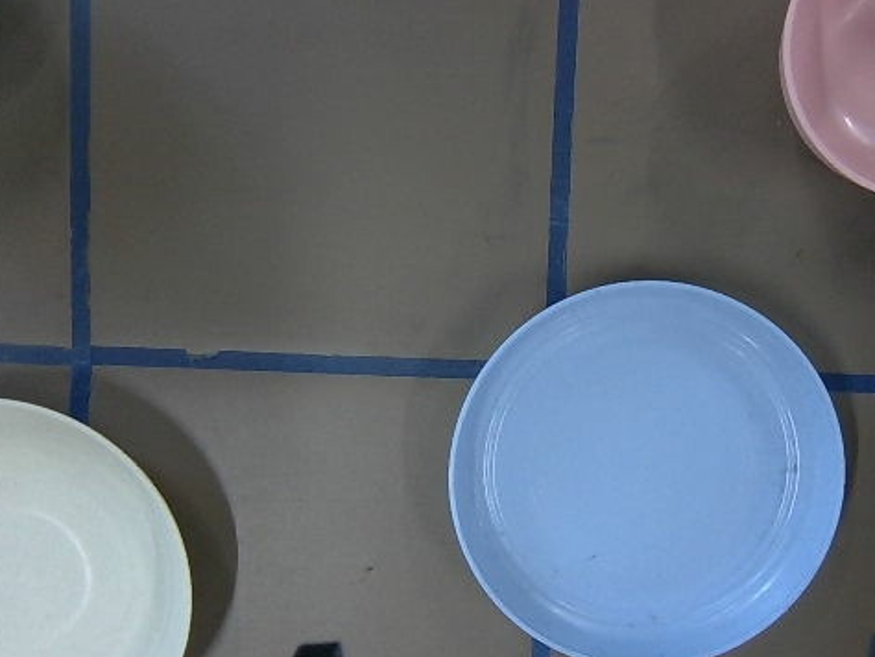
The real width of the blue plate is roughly 203 mm.
